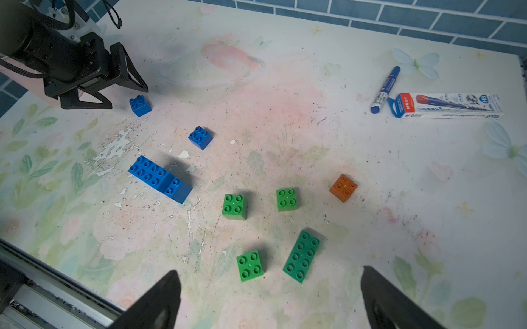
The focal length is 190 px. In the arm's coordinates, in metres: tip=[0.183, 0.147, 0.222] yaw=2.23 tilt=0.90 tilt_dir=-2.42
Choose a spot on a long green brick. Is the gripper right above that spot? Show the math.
Long green brick: at (302, 256)
Where the gripper would land: (278, 265)
Error right in the picture ≈ 0.036 m
Error up in the picture ≈ 0.012 m
Picture right, in the arm's axes = (cos(yaw), sin(yaw)) = (cos(2.23), sin(2.23)) = (-0.612, 0.790)
Picture up, in the arm's axes = (-sin(yaw), cos(yaw)) = (-0.790, -0.612)
Move = error right × picture right + error up × picture up = 0.036 × (-0.612, 0.790) + 0.012 × (-0.790, -0.612) = (-0.032, 0.021) m
Goal = tip + move = (0.183, 0.147) + (-0.032, 0.021) = (0.151, 0.168) m
Length of the move = √((-0.032)² + 0.021²) = 0.038 m
Lined up (within 0.02 m)? 0.038 ≥ 0.02, so no
